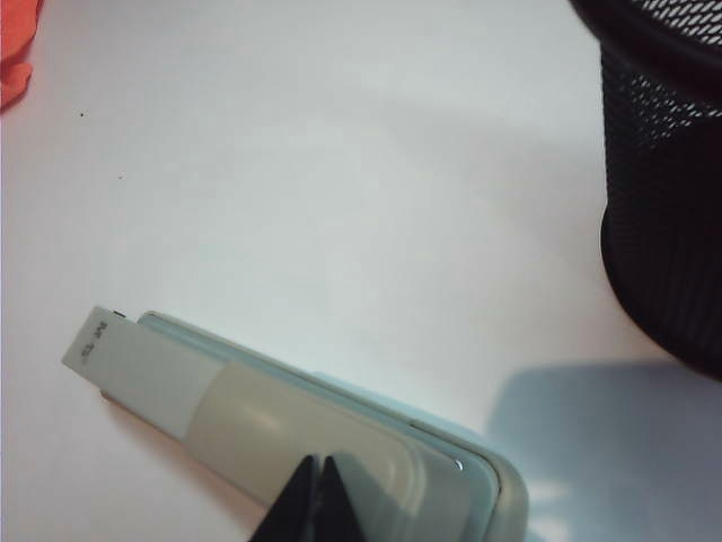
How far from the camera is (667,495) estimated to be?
119 mm

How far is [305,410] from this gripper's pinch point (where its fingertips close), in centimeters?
2.0

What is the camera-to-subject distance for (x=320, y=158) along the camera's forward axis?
218 mm

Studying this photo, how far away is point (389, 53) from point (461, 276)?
12.0 cm

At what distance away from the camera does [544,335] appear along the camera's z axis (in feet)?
0.482

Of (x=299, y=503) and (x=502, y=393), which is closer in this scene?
(x=299, y=503)

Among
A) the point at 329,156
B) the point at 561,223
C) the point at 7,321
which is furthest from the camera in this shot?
the point at 7,321

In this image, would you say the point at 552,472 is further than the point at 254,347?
No

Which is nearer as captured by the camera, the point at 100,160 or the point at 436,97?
the point at 436,97

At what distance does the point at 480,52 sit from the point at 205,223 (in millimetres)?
137

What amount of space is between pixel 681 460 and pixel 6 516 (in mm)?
237

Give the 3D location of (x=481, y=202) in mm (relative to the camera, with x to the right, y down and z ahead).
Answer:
(39, -23, 175)

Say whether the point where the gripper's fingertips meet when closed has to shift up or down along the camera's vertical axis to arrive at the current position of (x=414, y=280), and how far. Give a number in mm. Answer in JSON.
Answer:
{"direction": "up", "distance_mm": 33}

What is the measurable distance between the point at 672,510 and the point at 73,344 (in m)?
0.191

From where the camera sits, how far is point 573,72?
7.25 inches

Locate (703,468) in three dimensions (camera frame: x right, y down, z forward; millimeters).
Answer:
(78, 46, 118)

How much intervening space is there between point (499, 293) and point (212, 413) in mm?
89

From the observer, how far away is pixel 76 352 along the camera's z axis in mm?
183

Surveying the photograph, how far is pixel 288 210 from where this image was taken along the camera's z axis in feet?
0.696

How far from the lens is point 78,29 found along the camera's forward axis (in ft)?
1.295

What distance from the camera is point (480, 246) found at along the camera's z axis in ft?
0.551

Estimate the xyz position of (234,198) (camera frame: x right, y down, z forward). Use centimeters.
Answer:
(-6.0, -3.2, 23.0)

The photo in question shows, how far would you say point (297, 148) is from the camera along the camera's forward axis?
22.8cm

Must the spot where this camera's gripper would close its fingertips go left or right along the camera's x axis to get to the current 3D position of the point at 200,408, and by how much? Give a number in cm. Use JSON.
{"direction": "left", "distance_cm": 3.3}

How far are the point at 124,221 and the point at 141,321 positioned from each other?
0.075m

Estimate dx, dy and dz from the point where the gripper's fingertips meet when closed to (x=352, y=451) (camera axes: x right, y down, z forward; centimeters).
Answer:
(0.6, 0.0, 0.9)

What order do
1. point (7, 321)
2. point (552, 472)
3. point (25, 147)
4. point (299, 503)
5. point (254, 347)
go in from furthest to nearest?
point (25, 147) > point (7, 321) > point (254, 347) > point (552, 472) > point (299, 503)
